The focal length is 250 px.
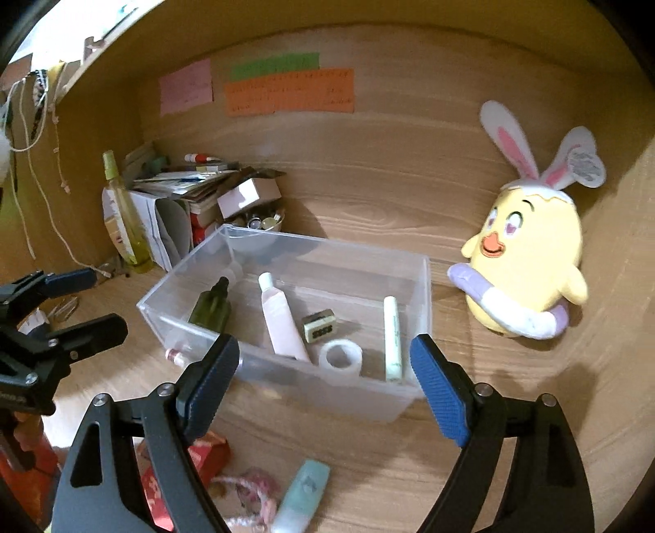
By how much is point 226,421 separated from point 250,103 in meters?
0.416

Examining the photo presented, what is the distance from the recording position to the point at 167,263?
340 mm

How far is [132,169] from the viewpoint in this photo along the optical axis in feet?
1.124

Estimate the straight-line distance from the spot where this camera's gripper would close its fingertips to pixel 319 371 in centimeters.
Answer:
4.0

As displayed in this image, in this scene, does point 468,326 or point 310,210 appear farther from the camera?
point 310,210

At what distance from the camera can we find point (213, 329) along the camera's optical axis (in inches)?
9.50

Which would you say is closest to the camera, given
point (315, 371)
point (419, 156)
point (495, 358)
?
point (315, 371)

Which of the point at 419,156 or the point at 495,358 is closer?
the point at 495,358

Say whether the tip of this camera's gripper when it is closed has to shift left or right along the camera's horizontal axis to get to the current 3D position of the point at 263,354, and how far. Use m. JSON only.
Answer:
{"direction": "left", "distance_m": 0.043}

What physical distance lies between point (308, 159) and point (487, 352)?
0.353 meters

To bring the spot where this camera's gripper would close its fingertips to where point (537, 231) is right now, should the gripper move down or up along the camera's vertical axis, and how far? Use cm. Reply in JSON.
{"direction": "up", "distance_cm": 7.5}

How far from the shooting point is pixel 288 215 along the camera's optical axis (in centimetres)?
41.7

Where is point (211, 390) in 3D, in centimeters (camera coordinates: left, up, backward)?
(4.0, -4.2, -7.7)

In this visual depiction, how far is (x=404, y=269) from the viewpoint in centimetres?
27.2

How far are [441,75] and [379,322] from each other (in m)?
0.320

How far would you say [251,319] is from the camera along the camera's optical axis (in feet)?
0.947

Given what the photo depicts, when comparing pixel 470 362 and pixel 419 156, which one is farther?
pixel 419 156

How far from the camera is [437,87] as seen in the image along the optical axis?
0.231 meters

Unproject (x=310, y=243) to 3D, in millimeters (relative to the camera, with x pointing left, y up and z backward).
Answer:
(15, 32, -288)

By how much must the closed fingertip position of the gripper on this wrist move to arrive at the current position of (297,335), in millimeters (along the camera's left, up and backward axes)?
(28, -29, -124)

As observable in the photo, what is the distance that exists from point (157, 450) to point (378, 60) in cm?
38.5

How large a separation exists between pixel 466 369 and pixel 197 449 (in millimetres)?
261

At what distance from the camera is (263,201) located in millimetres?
355

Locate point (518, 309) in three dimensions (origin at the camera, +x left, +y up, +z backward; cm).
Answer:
(-17.9, -3.4, -17.9)

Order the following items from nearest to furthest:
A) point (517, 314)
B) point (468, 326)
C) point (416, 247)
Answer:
point (517, 314) → point (468, 326) → point (416, 247)

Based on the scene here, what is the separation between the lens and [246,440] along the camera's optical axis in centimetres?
17.5

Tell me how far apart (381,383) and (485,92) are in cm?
34.4
